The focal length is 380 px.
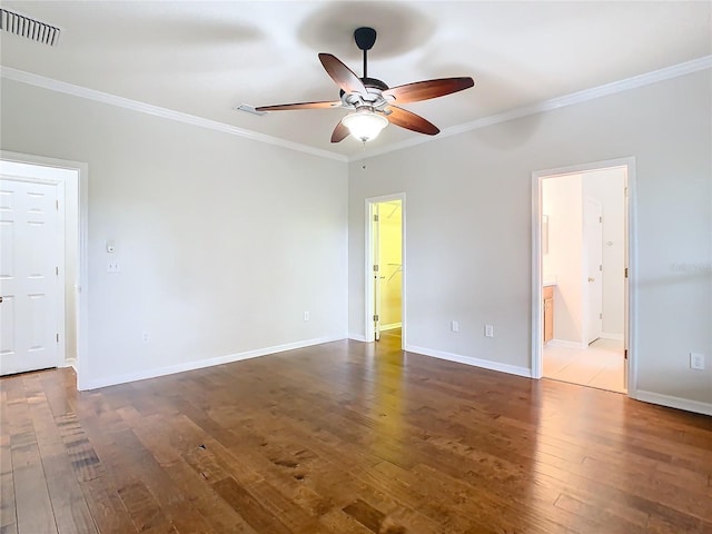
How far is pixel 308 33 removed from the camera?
2.59 m

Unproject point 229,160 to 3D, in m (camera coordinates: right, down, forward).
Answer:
(-1.50, -1.27, 4.54)

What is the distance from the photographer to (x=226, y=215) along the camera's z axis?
453cm

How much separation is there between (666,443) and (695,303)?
47.1 inches

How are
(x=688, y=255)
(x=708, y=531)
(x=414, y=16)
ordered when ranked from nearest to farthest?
(x=708, y=531) → (x=414, y=16) → (x=688, y=255)

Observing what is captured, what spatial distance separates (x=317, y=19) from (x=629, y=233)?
3047mm

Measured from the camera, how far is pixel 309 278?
540 centimetres

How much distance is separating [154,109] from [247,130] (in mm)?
1029

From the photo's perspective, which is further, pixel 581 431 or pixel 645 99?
pixel 645 99

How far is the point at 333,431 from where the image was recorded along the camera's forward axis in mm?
2748

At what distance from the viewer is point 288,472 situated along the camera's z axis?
221 cm

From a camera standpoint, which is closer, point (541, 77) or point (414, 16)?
point (414, 16)

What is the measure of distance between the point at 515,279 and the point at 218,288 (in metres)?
3.34

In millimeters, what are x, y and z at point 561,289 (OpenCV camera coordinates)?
(2958, 329, 5488)

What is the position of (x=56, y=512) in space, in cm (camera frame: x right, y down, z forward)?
(-147, 120, 187)

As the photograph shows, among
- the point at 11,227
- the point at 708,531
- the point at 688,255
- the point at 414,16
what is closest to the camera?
the point at 708,531

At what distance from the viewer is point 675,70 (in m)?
3.06

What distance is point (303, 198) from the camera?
5.30m

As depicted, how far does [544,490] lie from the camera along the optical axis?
2.02 meters

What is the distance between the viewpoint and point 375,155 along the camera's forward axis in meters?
5.44

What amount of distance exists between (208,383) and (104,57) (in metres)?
2.94

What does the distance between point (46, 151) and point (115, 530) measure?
10.5 ft

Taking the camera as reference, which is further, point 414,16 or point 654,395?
point 654,395
